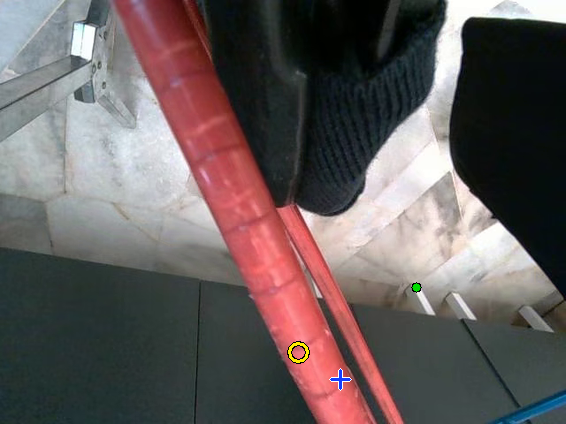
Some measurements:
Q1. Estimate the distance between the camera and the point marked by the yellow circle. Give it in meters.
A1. 0.065

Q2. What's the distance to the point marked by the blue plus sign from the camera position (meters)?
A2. 0.069

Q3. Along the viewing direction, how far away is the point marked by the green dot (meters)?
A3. 1.067

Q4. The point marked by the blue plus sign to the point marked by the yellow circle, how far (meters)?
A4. 0.011

